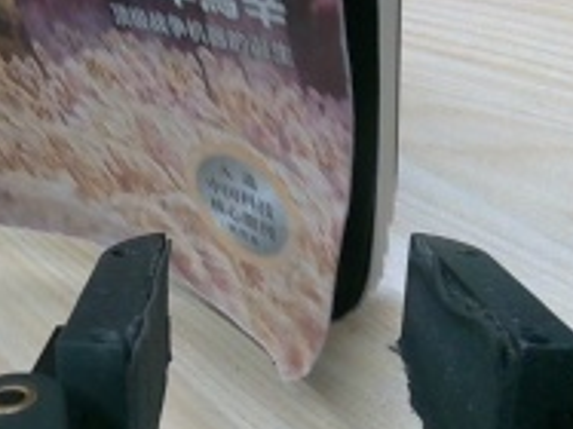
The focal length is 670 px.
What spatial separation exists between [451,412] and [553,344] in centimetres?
2.0

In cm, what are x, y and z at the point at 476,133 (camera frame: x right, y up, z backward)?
(6.1, 2.6, -22.4)

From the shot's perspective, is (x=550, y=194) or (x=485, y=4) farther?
(x=485, y=4)

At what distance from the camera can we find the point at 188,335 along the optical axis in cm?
18.7

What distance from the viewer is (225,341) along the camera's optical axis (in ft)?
0.603

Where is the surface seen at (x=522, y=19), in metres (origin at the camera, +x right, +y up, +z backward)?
(0.088, 0.073, -0.262)

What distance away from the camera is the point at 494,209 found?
0.200 metres

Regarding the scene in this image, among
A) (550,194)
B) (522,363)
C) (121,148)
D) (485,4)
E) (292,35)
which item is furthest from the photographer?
(485,4)

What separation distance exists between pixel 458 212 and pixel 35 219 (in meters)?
0.122

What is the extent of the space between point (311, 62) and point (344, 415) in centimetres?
9.3

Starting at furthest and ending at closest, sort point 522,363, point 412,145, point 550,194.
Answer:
point 412,145, point 550,194, point 522,363

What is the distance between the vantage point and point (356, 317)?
0.182 m

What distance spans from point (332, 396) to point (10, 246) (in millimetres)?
126

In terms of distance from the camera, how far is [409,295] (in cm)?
9.9

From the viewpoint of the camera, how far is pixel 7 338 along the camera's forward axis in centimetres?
19.7

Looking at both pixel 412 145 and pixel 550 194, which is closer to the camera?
pixel 550 194

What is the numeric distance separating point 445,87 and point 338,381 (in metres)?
0.122

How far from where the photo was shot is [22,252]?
222mm

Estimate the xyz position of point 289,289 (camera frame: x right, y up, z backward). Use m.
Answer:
(0.000, -0.016, -0.141)

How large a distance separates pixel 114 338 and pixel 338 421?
10.4cm

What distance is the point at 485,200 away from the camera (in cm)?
20.3

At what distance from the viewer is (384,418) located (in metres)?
0.161
